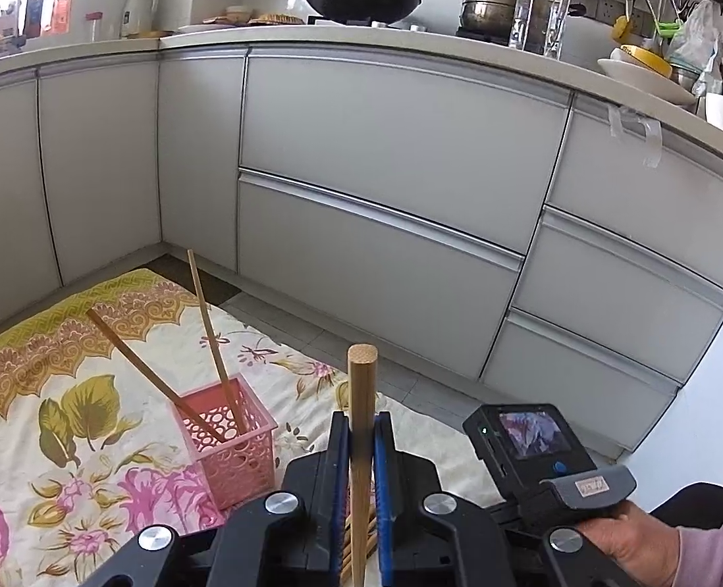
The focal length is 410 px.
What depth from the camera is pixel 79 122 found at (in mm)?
844

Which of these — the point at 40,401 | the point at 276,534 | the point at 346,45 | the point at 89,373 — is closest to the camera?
the point at 276,534

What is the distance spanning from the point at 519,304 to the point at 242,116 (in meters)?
0.786

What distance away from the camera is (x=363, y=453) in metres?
0.120

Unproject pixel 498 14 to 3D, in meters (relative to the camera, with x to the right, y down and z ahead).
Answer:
(0.302, -0.635, 0.716)

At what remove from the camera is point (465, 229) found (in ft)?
2.536

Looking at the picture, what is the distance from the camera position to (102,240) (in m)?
1.077

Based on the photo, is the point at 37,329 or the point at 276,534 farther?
the point at 37,329

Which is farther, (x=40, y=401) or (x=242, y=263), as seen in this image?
(x=242, y=263)

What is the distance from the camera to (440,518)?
0.071m

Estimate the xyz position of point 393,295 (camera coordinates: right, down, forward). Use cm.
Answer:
(7.2, 0.3, 92.2)

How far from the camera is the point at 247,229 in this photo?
1.069m

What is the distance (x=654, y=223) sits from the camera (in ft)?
1.875

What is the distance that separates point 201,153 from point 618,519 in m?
1.184

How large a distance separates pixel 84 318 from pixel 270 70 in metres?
0.671

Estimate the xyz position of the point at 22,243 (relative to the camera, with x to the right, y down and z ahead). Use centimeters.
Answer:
(-92.0, -15.9, 81.4)

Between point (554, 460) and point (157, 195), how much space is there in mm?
1347

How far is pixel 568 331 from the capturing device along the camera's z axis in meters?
0.738

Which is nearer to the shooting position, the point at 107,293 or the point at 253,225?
the point at 107,293

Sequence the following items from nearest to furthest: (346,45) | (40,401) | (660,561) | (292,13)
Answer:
(660,561) < (40,401) < (346,45) < (292,13)

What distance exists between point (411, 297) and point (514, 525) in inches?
27.54

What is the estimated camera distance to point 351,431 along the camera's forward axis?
4.74 inches

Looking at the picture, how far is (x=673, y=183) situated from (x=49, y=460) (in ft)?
3.230
